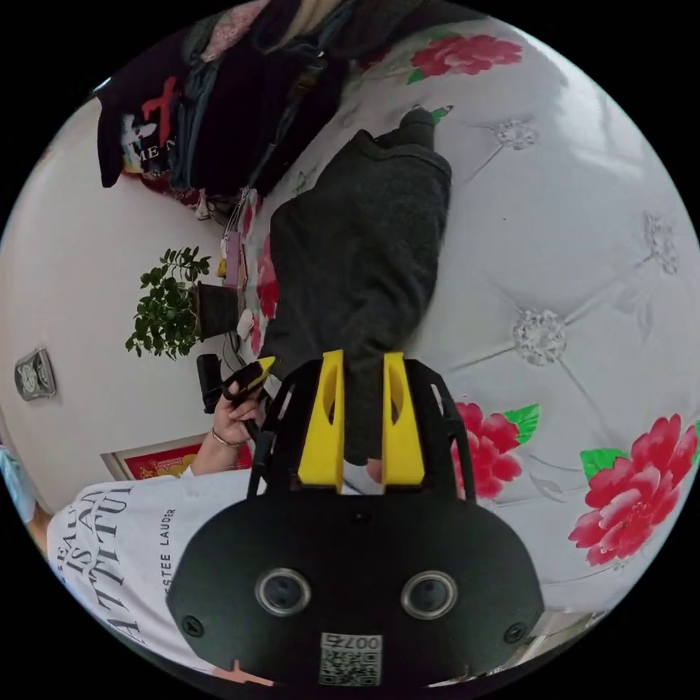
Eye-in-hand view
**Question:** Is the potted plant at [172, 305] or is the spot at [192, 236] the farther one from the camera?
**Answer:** Probably the spot at [192, 236].

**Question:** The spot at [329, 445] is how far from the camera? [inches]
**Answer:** Close to 2.7 in.

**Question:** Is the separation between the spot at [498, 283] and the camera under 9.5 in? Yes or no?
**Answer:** yes

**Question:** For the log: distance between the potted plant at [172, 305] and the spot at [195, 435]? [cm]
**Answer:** Straight line: 89.4 cm.

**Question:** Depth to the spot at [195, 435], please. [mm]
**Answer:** Somewhere near 1001 mm.

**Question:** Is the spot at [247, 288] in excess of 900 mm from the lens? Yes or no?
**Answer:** no

